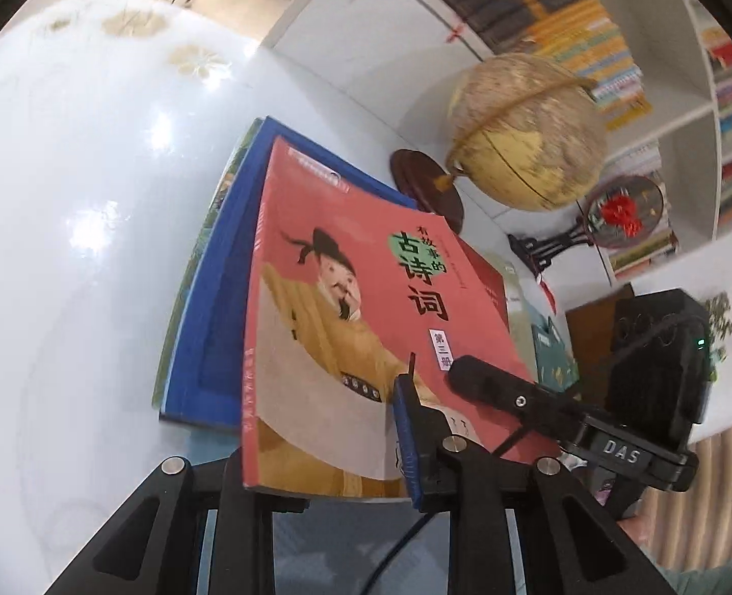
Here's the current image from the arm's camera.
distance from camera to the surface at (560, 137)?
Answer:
Around 21.5 centimeters
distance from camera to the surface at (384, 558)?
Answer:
Around 15.6 centimeters
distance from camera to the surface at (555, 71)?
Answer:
Around 19.8 centimeters
